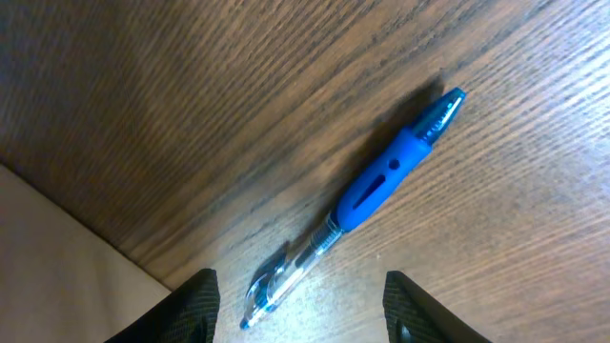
> How far forward of the tool tip is the pen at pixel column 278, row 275, along the tool axis? (Unit: mm)
32 millimeters.
> How much left-right adjustment before the fingers are lined up with the pen? (Unit: mm)
Left 10 millimeters.
